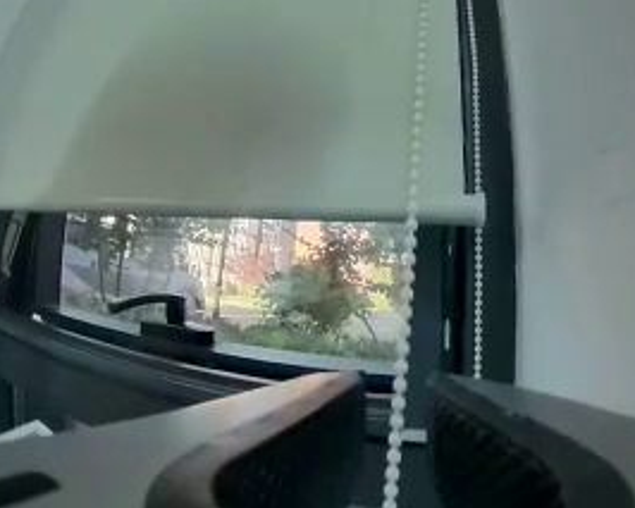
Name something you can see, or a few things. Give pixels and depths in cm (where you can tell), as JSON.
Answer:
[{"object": "window handle", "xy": [175, 313]}, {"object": "pale roller blind", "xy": [206, 1], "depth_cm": 33.1}, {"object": "chain", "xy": [404, 311]}]

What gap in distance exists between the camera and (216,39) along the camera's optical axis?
1.050 ft

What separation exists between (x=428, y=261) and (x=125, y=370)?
1.079 ft

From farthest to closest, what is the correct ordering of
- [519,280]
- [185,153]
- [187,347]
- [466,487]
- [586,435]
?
[187,347], [185,153], [519,280], [466,487], [586,435]

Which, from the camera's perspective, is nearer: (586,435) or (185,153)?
(586,435)

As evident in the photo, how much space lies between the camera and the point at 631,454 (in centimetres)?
4.9

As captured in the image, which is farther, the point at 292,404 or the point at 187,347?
the point at 187,347

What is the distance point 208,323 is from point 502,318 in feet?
1.23

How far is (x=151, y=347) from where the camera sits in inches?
19.01

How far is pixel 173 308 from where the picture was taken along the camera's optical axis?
486mm

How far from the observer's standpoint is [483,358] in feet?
0.75

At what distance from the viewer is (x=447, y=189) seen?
0.24 m

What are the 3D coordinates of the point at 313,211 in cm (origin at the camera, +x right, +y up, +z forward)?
(-0.3, 3.2, 27.3)

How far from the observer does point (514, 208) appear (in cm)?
23.1

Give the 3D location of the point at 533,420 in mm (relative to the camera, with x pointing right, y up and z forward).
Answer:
(46, -40, 69)

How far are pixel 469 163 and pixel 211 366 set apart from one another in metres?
0.38

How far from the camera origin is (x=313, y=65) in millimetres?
285

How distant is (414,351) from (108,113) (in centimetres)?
38.0
